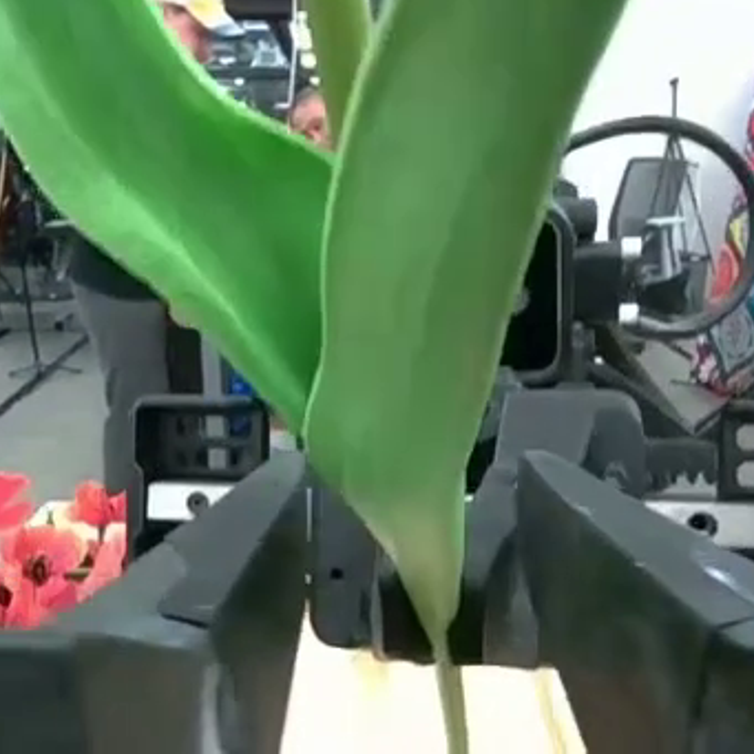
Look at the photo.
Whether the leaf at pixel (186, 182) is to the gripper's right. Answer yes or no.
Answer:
no
